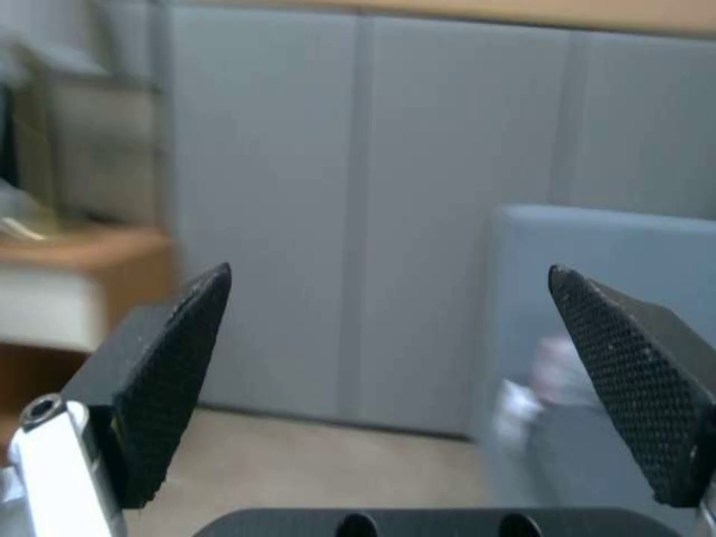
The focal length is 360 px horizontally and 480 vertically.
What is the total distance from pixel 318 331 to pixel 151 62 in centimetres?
75.8

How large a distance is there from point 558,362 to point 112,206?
1.240m

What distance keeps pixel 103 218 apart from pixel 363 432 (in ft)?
3.154

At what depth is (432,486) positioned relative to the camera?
3.392 ft

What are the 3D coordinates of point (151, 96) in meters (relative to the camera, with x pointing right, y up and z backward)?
(-0.589, 0.362, -1.025)

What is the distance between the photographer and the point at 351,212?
42.71 inches

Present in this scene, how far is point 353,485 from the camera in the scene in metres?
1.005

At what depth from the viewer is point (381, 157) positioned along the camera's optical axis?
1.044m

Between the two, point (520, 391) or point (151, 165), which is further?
point (151, 165)

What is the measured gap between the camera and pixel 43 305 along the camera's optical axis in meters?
0.799

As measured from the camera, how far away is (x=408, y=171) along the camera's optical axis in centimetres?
104.7

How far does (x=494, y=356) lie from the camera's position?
3.099ft

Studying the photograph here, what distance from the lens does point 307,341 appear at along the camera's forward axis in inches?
46.66

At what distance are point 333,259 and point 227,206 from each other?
0.341m

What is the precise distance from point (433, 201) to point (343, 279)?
12.80 inches

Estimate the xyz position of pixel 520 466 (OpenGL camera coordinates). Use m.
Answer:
(0.304, -0.281, -0.677)

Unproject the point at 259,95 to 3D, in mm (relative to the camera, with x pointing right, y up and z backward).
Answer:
(-279, 362, -1025)

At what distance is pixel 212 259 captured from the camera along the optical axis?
113.7cm

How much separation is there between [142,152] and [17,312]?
432 mm

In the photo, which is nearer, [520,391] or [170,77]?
[520,391]
